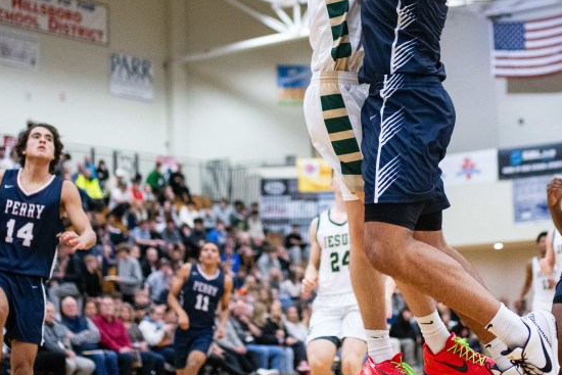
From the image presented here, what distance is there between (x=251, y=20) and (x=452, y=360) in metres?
26.3

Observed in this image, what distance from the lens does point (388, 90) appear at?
433cm

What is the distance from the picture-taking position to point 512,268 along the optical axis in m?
30.7

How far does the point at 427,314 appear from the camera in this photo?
4.68 meters

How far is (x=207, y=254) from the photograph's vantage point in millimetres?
11313

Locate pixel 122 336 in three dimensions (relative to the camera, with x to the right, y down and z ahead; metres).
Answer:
(-2.26, 2.12, 15.68)

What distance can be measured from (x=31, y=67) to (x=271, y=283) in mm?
8318

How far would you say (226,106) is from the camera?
99.4ft

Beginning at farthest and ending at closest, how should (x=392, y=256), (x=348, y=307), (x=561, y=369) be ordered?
1. (x=348, y=307)
2. (x=561, y=369)
3. (x=392, y=256)

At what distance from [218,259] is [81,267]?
244 inches

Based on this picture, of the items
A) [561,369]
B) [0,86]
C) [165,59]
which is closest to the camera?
[561,369]

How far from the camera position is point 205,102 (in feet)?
98.3

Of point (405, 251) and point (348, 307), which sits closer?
point (405, 251)

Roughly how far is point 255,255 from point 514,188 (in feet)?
27.4

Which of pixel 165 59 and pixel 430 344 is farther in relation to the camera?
pixel 165 59

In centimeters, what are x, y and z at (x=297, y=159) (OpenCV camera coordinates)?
(46, -75, 2904)

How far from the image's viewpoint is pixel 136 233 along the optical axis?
21015 mm

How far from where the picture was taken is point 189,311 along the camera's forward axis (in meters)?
11.2

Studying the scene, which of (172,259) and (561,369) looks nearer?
(561,369)

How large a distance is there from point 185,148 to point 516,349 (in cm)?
2534

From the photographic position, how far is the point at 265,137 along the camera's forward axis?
30.9m

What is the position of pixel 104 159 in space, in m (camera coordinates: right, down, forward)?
(-4.15, -0.66, 25.65)

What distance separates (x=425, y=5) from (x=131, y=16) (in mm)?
24525
